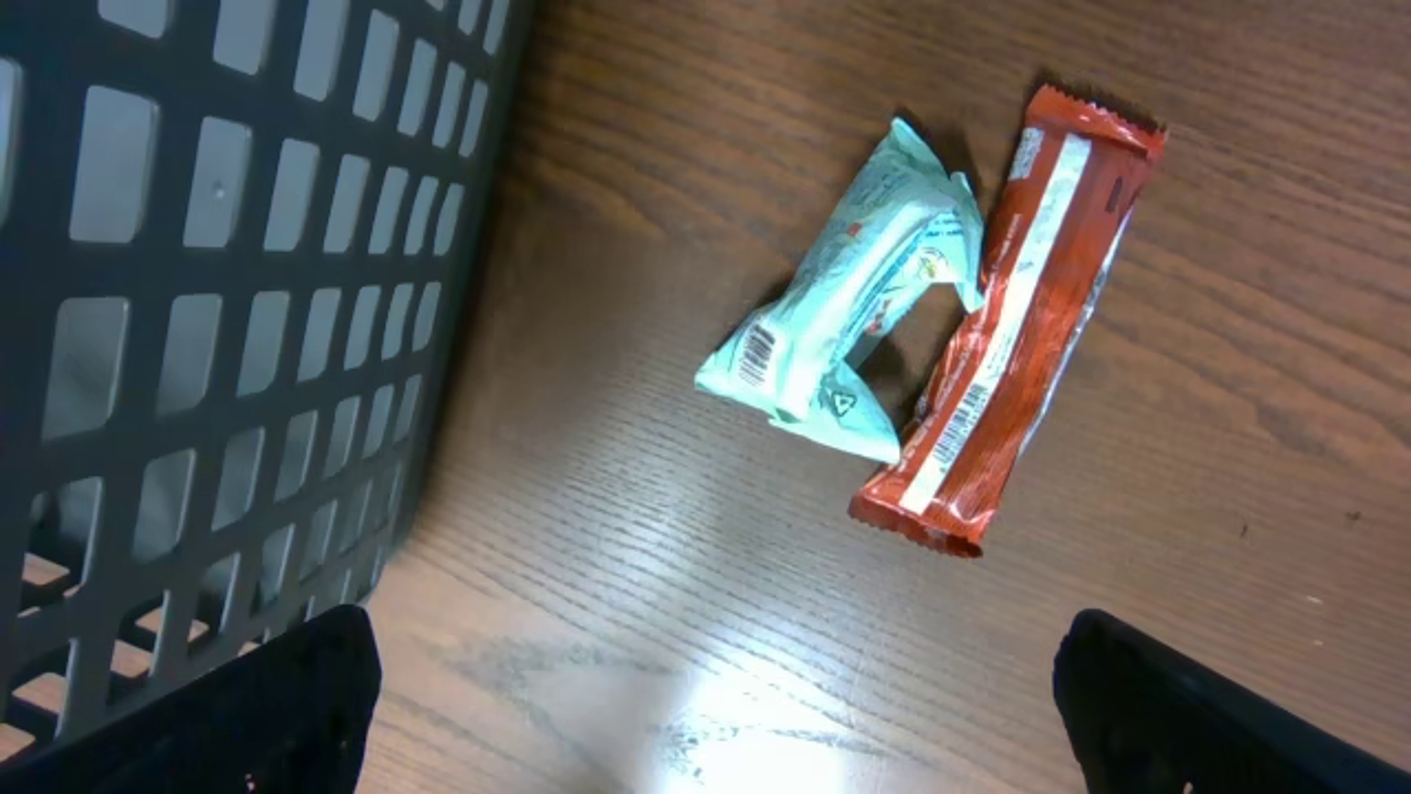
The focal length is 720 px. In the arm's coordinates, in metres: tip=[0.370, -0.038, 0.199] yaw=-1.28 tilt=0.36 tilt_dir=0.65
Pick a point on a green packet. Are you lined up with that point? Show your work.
Green packet: at (898, 241)
Where the gripper would land: (774, 420)
Offset right in the image ≈ 0.042 m
Offset up in the image ≈ 0.069 m
Image right, in the arm's axes = (cos(yaw), sin(yaw)) = (cos(-1.28), sin(-1.28)) = (0.287, -0.958)
Image up, in the arm's axes = (-sin(yaw), cos(yaw)) = (0.958, 0.287)
Move = offset right * image right + offset up * image up = 0.042 * (0.287, -0.958) + 0.069 * (0.958, 0.287) = (0.078, -0.020) m
Goal = tip + move = (0.370, -0.038) + (0.078, -0.020) = (0.448, -0.058) m
Length of the move = sqrt(0.078^2 + (-0.020)^2) = 0.081 m
Lined up (within 0.02 m)? 0.081 >= 0.02, so no
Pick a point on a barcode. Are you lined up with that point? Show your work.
Barcode: at (757, 340)
Where the gripper would land: (774, 420)
Offset right in the image ≈ -0.005 m
Offset up in the image ≈ 0.034 m
Image right, in the arm's axes = (cos(yaw), sin(yaw)) = (cos(-1.28), sin(-1.28)) = (0.287, -0.958)
Image up, in the arm's axes = (-sin(yaw), cos(yaw)) = (0.958, 0.287)
Move = offset right * image right + offset up * image up = -0.005 * (0.287, -0.958) + 0.034 * (0.958, 0.287) = (0.031, 0.015) m
Goal = tip + move = (0.370, -0.038) + (0.031, 0.015) = (0.401, -0.023) m
Length of the move = sqrt(0.031^2 + 0.015^2) = 0.034 m
Lined up (within 0.02 m)? 0.034 >= 0.02, so no
